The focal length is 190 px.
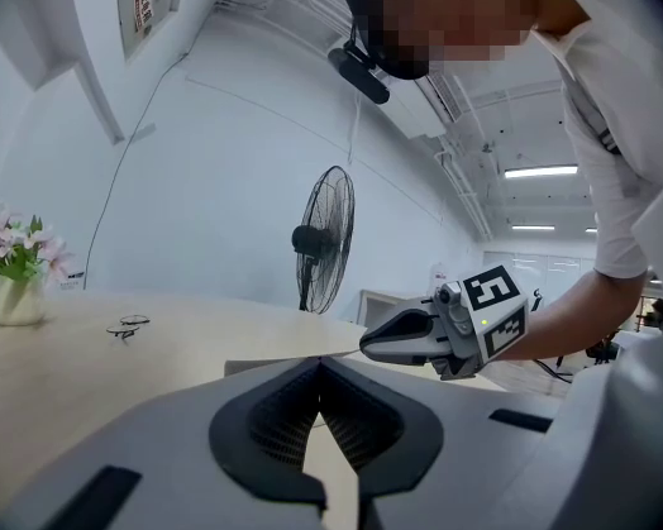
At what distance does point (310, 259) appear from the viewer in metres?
1.068

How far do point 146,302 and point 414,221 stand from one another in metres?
3.277

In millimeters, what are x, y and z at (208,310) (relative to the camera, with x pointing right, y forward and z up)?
(-324, 440, -123)

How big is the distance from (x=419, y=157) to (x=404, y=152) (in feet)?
1.873

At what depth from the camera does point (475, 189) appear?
379.3 centimetres

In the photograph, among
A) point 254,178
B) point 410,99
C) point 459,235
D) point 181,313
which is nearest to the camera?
point 181,313

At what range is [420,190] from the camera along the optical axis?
303.9 cm

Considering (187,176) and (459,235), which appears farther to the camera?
(459,235)

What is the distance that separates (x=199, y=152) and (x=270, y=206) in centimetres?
66.5

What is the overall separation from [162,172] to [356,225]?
5.979 feet

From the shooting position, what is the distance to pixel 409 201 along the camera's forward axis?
110.59 inches

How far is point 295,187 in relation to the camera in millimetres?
1554

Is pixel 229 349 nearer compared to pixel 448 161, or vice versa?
pixel 229 349

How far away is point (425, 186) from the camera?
317.1cm

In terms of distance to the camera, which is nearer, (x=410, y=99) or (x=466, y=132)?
(x=410, y=99)

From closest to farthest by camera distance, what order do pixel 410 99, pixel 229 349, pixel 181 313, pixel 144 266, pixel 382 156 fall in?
pixel 229 349
pixel 181 313
pixel 144 266
pixel 410 99
pixel 382 156

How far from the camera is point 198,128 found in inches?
38.38

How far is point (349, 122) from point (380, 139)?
57.4cm

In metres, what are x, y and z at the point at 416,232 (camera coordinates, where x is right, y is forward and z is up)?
(1.436, 3.058, 0.545)

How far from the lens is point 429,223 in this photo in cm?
336.5

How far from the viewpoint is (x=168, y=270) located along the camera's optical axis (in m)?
1.005

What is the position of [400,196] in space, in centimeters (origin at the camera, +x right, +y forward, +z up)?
(101.9, 263.9, 99.4)

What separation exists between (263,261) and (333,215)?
719 millimetres
